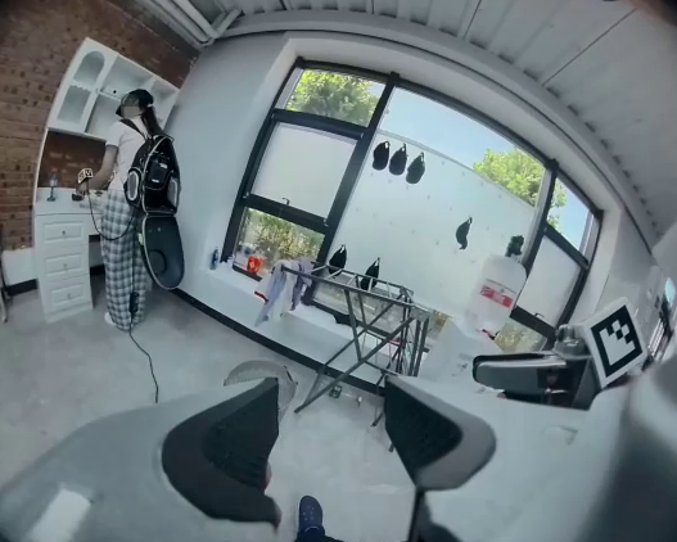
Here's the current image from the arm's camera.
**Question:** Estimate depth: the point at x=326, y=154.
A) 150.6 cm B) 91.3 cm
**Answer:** A

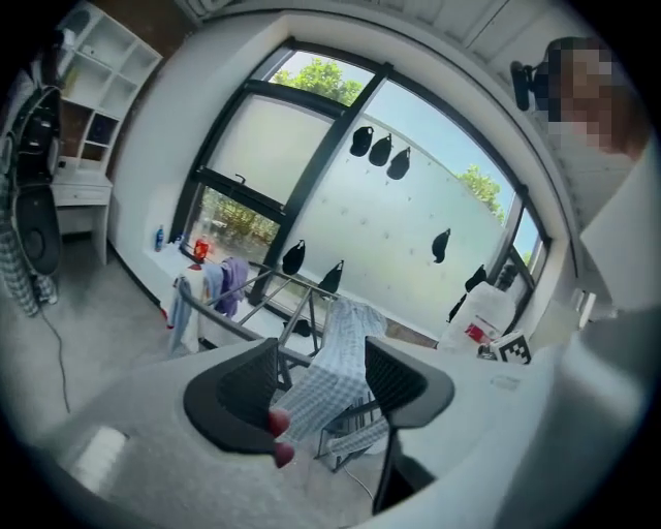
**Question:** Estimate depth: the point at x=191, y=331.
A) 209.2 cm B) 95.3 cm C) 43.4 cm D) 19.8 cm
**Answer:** C

